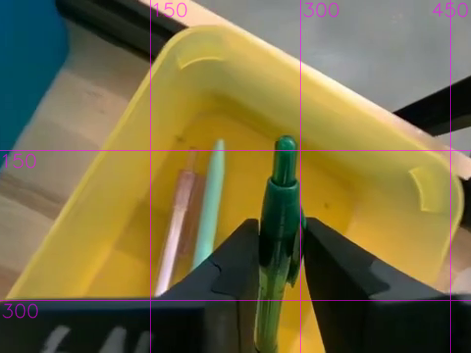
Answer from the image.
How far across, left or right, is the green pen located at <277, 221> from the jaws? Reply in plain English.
I'd say 0.004 m to the left.
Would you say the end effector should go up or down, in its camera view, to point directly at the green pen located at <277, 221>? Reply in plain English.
That's a move up.
